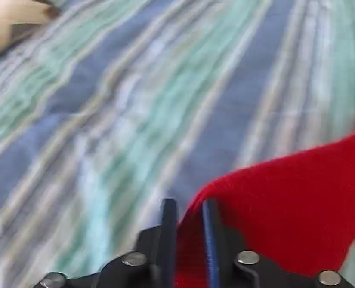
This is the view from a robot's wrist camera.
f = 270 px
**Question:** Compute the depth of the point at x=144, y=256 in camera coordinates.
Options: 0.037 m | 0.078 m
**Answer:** 0.078 m

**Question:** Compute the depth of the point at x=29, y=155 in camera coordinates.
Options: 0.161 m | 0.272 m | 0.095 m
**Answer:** 0.272 m

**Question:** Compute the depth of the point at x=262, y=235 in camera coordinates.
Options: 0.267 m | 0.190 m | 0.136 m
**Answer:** 0.136 m

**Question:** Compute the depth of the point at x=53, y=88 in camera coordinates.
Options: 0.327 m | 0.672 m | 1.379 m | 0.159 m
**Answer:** 0.327 m

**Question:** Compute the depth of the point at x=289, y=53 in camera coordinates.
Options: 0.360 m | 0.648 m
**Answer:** 0.360 m

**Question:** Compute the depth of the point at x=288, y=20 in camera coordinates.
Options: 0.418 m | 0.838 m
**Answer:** 0.418 m

